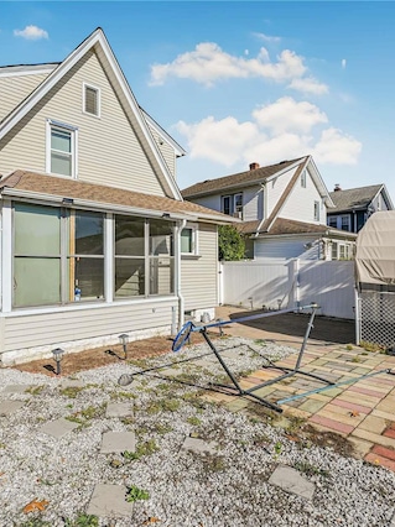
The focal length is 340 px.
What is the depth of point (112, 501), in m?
2.729
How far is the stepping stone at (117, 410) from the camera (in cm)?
452.3
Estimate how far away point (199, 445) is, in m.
3.598
